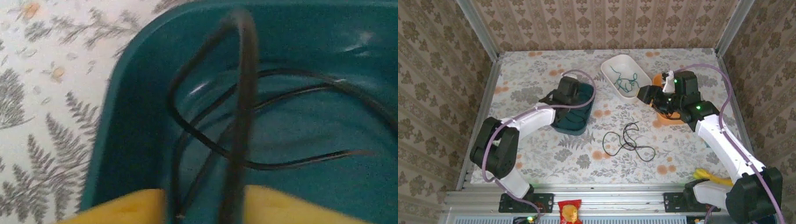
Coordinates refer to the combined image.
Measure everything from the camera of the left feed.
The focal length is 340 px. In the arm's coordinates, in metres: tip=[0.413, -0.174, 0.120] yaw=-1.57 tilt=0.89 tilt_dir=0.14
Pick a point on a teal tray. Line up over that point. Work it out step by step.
Teal tray: at (123, 114)
Going straight down, the gripper lands at: (234, 219)
Error right in the image ≈ -0.044 m
Error up in the image ≈ 0.044 m
Image right, in the arm's axes = (cos(yaw), sin(yaw)) = (cos(-1.57), sin(-1.57)) = (0.001, -1.000)
Image up, in the arm's axes = (-sin(yaw), cos(yaw)) = (1.000, 0.001)
Move = error right × image right + error up × image up = -0.044 × (0.001, -1.000) + 0.044 × (1.000, 0.001) = (0.044, 0.044) m
Goal = tip + move = (0.413, -0.174) + (0.044, 0.044) = (0.457, -0.130) m
Distance to move = √(0.044² + 0.044²) = 0.062 m
Lined up already (within 0.02 m)? 0.062 ≥ 0.02, so no
